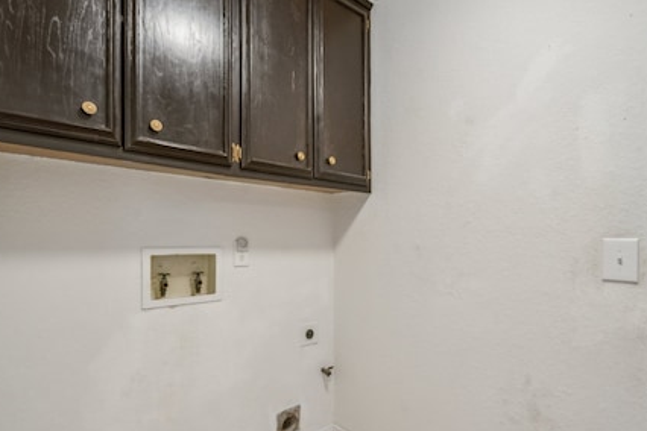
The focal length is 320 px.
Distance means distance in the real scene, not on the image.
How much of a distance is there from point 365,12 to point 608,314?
5.75 ft

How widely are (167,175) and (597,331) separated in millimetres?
1678

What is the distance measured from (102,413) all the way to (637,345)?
185 centimetres

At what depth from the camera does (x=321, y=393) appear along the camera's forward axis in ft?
5.92

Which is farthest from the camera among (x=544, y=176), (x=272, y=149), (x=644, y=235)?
(x=272, y=149)

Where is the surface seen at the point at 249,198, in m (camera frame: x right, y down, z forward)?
(-0.35, -0.07, 1.63)

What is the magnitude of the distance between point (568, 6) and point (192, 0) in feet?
4.22

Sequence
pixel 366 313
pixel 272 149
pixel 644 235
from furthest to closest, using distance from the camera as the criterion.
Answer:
pixel 366 313 → pixel 272 149 → pixel 644 235

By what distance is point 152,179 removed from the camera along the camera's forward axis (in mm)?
1369

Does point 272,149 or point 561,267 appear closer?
point 561,267

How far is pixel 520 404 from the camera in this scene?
1091 mm

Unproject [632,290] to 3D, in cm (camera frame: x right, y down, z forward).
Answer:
(95, 24, 91)

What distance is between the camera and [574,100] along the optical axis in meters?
1.08

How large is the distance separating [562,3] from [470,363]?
1365 mm

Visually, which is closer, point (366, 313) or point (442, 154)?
point (442, 154)

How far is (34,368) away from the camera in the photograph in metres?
1.10

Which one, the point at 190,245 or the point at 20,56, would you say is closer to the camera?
the point at 20,56

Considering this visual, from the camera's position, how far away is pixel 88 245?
1.24 m

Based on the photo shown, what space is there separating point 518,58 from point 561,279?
83 cm

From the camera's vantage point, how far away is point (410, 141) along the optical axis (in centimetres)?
157

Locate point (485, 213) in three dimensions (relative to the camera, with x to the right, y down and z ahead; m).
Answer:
(0.66, 0.00, 1.26)

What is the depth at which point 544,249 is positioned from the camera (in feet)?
3.59

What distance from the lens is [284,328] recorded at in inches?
66.9
